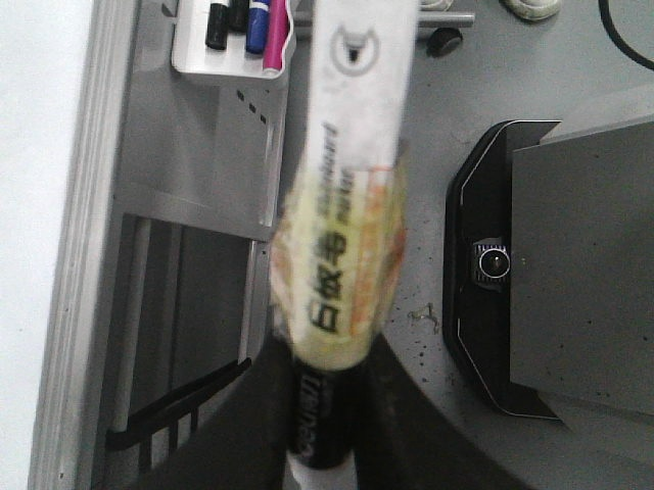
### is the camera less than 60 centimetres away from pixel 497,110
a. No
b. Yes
a.

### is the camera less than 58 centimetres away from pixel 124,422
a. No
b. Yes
b.

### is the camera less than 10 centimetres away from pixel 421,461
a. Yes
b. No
a.

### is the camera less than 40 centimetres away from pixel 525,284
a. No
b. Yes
a.

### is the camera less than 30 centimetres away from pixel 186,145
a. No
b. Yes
a.

